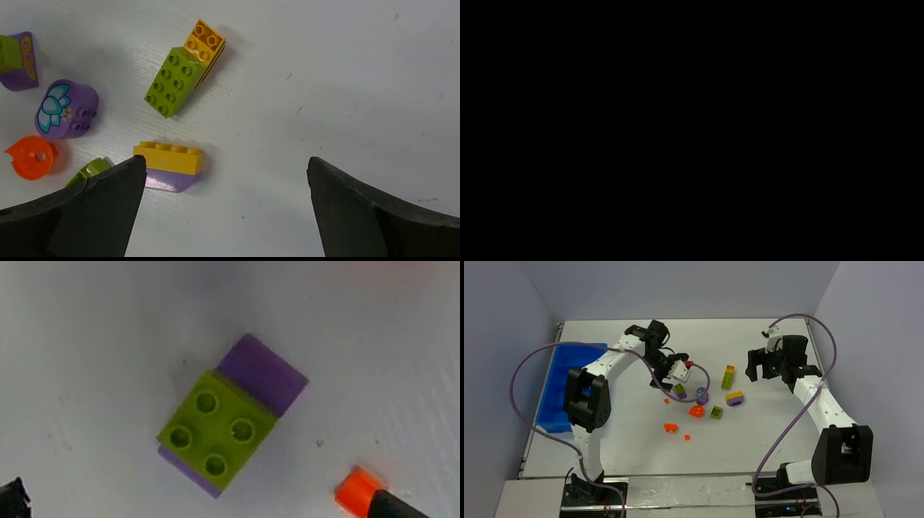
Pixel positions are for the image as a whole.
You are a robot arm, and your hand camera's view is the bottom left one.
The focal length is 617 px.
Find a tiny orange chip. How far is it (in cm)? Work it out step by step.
Position in the image: (357, 494)
Opposite edges: (346, 511), (373, 475)
Size in pixels = sqrt((373 - 346)**2 + (511 - 475)**2) = 45 px
True size ~ 1.8 cm
Depth = focal length * true size / size in pixels = 617 * 1.8 / 45 = 24.7 cm
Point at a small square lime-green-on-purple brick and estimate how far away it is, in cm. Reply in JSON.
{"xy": [231, 415], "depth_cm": 22.5}
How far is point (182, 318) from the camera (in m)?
0.247
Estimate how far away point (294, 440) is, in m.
0.247
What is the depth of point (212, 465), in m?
0.233
